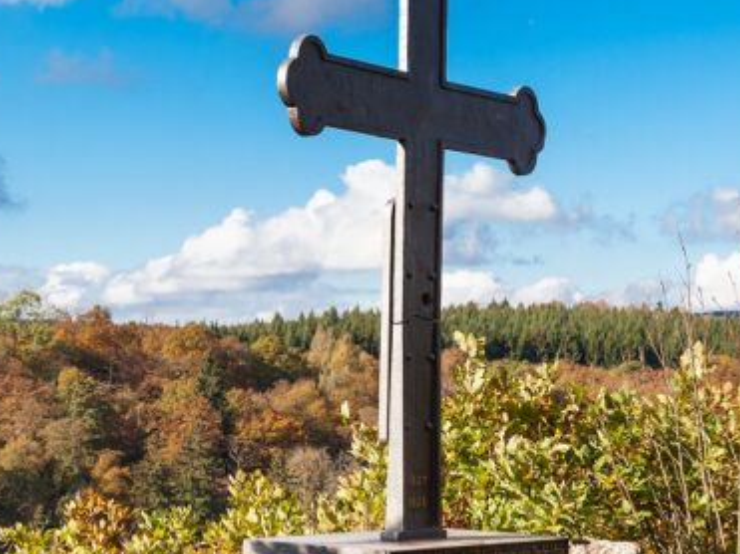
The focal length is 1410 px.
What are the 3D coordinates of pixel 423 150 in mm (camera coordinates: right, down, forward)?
(319, -743, 8467)

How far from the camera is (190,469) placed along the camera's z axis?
37.7m

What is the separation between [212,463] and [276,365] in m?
7.49

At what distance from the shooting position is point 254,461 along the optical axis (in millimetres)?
38455

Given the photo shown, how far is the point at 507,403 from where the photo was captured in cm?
1005

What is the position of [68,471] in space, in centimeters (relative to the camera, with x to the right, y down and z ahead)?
(-901, 583, 4190)

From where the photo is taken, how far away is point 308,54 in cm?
789

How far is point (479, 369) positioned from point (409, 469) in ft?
6.89

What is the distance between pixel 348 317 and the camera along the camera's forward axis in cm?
4917

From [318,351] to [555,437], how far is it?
37.1 meters

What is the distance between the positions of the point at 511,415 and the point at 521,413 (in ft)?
0.24

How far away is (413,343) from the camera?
8.32 m

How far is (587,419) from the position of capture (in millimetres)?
9833

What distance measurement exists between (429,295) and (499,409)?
1.95 metres

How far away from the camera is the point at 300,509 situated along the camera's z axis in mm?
10988

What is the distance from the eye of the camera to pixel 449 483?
10062 mm

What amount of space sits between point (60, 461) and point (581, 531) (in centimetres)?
3489

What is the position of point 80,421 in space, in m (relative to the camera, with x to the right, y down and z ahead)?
(-8.92, 4.47, 43.31)
